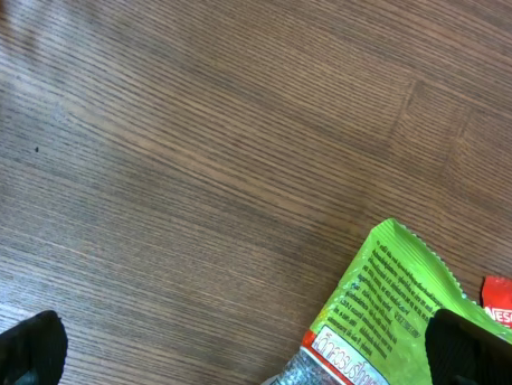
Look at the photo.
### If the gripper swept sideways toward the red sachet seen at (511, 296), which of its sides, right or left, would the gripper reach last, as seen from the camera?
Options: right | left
right

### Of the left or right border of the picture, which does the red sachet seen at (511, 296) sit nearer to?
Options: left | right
right

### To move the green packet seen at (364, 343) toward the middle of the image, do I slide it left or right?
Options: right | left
left

